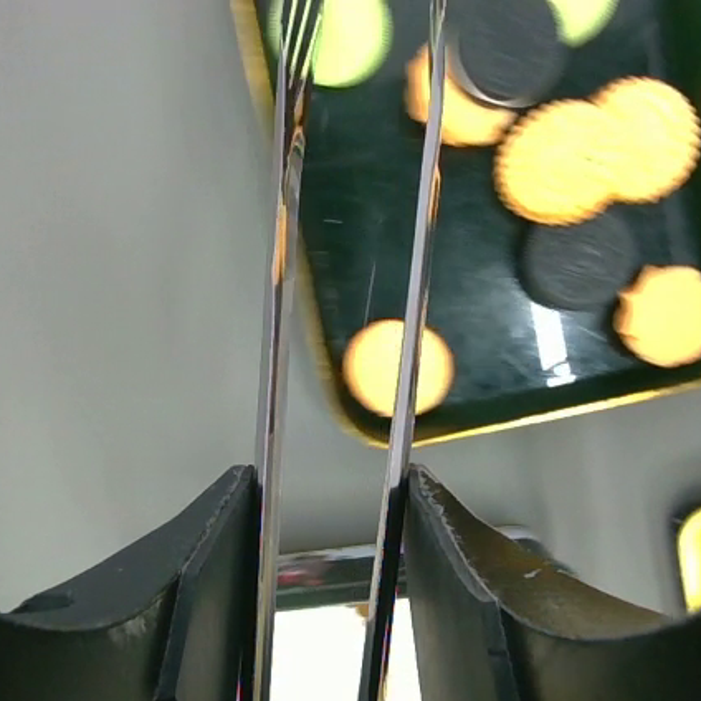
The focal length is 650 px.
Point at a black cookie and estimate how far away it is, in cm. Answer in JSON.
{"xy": [577, 265], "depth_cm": 26.8}
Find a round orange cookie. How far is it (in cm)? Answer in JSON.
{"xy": [670, 313], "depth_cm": 26.8}
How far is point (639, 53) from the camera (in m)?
0.269
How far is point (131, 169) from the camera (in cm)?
28.1
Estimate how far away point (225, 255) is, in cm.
28.6
